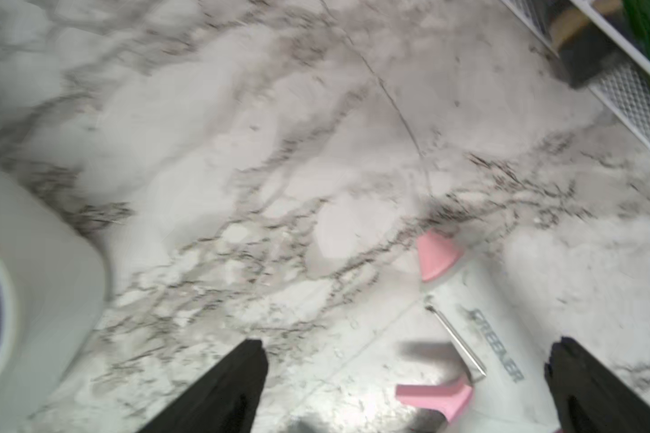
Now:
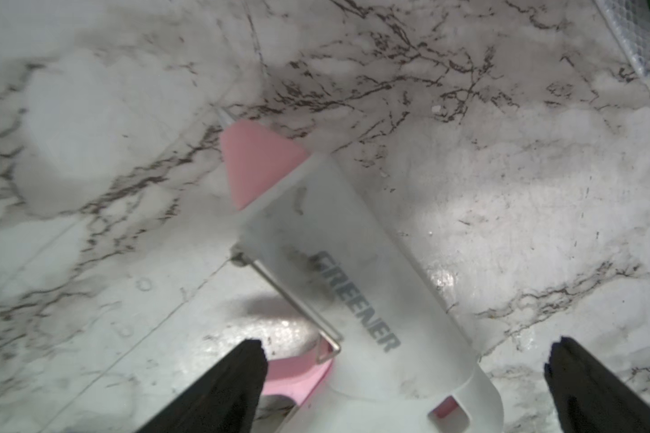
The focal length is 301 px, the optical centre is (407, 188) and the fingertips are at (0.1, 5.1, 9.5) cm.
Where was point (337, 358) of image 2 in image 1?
[477, 385]
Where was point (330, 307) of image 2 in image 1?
[479, 345]
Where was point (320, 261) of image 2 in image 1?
[475, 315]
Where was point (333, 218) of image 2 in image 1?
[481, 289]
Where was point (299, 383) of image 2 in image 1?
[449, 403]
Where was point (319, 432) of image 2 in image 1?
out of view
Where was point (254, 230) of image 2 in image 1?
[439, 293]
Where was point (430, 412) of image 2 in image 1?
out of view
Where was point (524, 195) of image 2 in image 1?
[608, 282]
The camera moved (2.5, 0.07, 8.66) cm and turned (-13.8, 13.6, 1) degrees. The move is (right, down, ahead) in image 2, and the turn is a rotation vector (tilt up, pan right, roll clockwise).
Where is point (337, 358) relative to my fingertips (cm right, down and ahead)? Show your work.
Same point in image 1: (477, 385)
Lens distortion: small, but non-square pixels can throw off triangulation
Estimated depth ≈ 11.1 cm
Right of the camera ≈ -2.6 cm
Down from the camera ≈ 5.8 cm
Offset = (right, down, depth) - fingertips = (-2.6, 5.8, 11.1) - (0.1, 5.1, 9.5) = (-2.7, 0.7, 1.6) cm
Is that point where the fingertips would close? maybe
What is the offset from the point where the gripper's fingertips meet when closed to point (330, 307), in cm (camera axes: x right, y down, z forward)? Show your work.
Same point in image 1: (479, 345)
Lens distortion: small
Without the rotation = (479, 345) rotated by (13.8, -13.6, -1) degrees = (405, 258)
Disparity in x = 405 - 330 = 75 px
Pixels from centre = 405 - 407 = -2 px
Depth = (focal length · move right - pixels from centre · move ahead) / disparity = (301 · 2.5 - (-2) · 8.66) / 75 = (752.5 - (-17.32)) / 75 = 769.82 / 75 = 10.3 cm
Right of the camera ≈ -2.6 cm
Down from the camera ≈ 3.8 cm
Offset = (right, down, depth) - fingertips = (-2.6, 3.8, 10.3) - (0.1, 5.1, 9.5) = (-2.7, -1.3, 0.8) cm
Is that point where the fingertips would close? maybe
